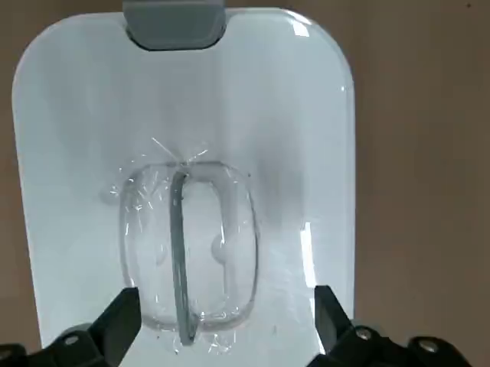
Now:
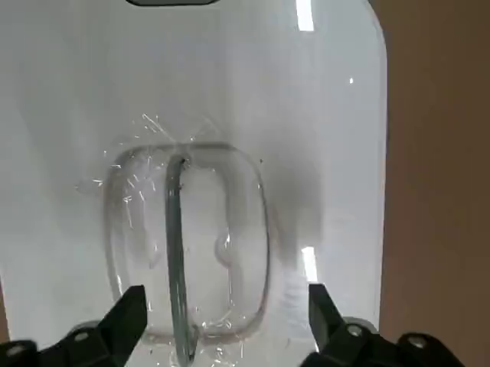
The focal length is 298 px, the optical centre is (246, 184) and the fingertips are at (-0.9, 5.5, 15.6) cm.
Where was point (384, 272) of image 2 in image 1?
[356, 268]
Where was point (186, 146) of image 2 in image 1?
[187, 163]
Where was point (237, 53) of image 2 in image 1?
[229, 87]
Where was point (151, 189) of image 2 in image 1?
[158, 199]
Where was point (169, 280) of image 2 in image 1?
[173, 276]
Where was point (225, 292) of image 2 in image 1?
[221, 285]
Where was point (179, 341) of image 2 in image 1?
[181, 326]
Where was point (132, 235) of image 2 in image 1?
[142, 238]
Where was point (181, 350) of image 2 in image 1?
[183, 333]
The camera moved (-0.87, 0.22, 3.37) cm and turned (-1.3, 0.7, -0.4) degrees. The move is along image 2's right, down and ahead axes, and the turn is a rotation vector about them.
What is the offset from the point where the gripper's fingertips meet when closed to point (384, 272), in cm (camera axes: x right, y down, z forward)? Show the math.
In image 1: (356, 268)
Lens distortion: small
Corrected for the turn = (356, 268) rotated by (1.3, -0.7, 0.4) degrees = (351, 261)
Shift in x = 351 - 384 = -33 px
Pixels from centre = 351 - 246 = 105 px
Depth = (focal length * move right - pixels from centre * move ahead) / shift = (298 * (-0.87) - 105 * 3.37) / (-33) = (-259.26 - 353.85) / (-33) = -613.11 / (-33) = 18.6 cm
Right of the camera ≈ 8.8 cm
Down from the camera ≈ 5.5 cm
Offset = (right, down, depth) - fingertips = (8.8, 5.5, 18.6) - (-0.9, 5.5, 15.6) = (9.7, 0.0, 3.0) cm
If I closed now, would that point be between the fingertips? no
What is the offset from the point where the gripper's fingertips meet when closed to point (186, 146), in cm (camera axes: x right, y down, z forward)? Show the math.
In image 1: (187, 163)
Lens distortion: small
Corrected for the turn = (187, 163) rotated by (1.3, -0.7, 0.4) degrees = (183, 156)
Shift in y = 156 - 146 = 10 px
Pixels from centre = 156 - 184 = -28 px
Depth = (focal length * move down - pixels from centre * move ahead) / shift = (298 * 0.22 - (-28) * 3.37) / 10 = (65.56 - (-94.36)) / 10 = 159.92 / 10 = 16.0 cm
Right of the camera = (x - centre x) * depth / focal length = (186 - 246) * 16.0 / 298 = -3.2 cm
Down from the camera = (y - centre y) * depth / focal length = (146 - 184) * 16.0 / 298 = -2.0 cm
Offset = (right, down, depth) - fingertips = (-3.2, -2.0, 16.0) - (-0.9, 5.5, 15.6) = (-2.3, -7.5, 0.4) cm
If I closed now, would that point be between the fingertips? no
